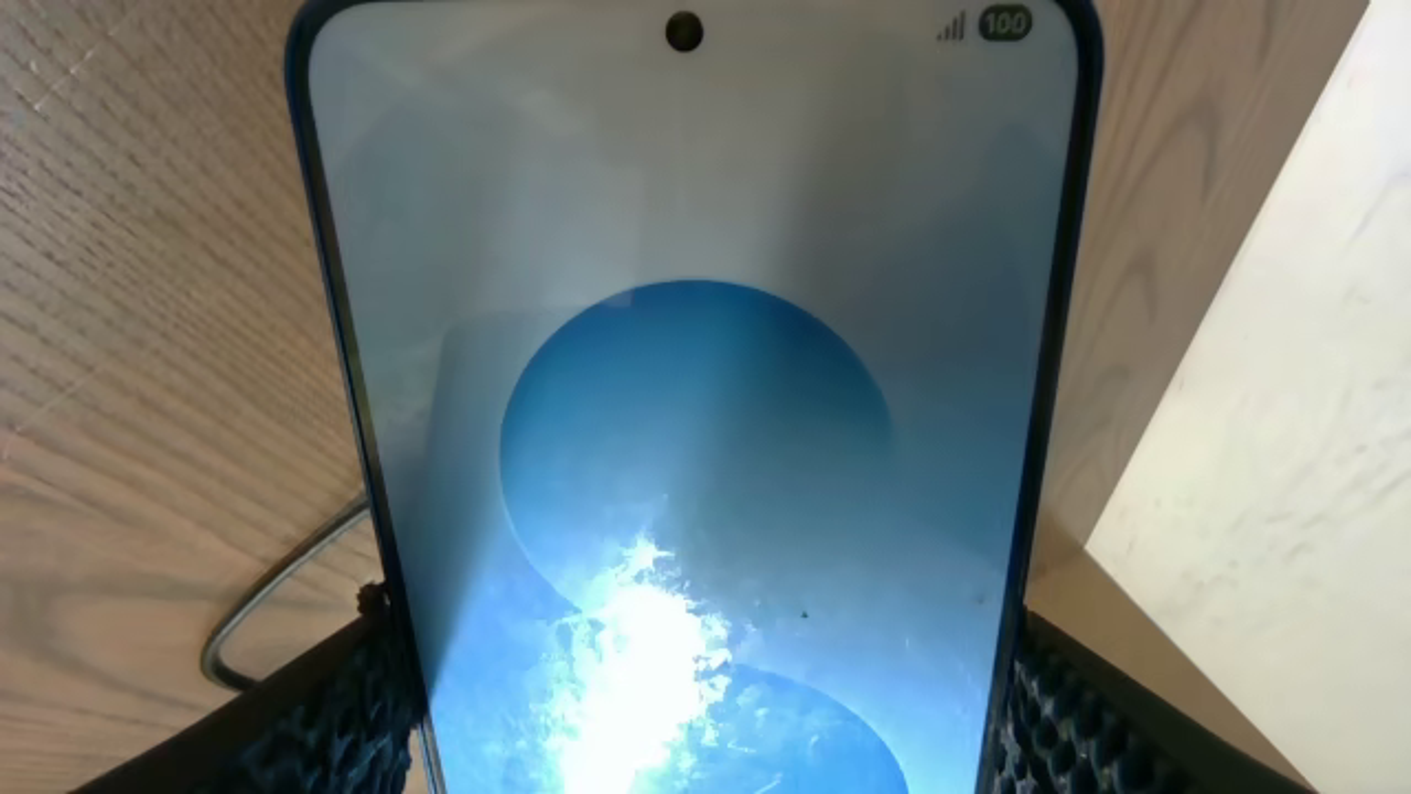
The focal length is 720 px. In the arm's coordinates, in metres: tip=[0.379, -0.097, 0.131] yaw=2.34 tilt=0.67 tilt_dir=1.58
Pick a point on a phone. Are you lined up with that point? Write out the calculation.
Phone: at (695, 398)
Where the gripper would land if it went straight down: (704, 651)
Error right in the image ≈ 0.005 m
Error up in the image ≈ 0.037 m
Image right, in the arm's axes = (cos(yaw), sin(yaw)) = (cos(2.34), sin(2.34)) = (-0.696, 0.718)
Image up, in the arm's axes = (-sin(yaw), cos(yaw)) = (-0.718, -0.696)
Move = error right × image right + error up × image up = 0.005 × (-0.696, 0.718) + 0.037 × (-0.718, -0.696) = (-0.030, -0.022) m
Goal = tip + move = (0.379, -0.097) + (-0.030, -0.022) = (0.349, -0.119) m
Distance to move = √((-0.030)² + (-0.022)²) = 0.037 m
Lined up (within 0.02 m)? 0.037 ≥ 0.02, so no
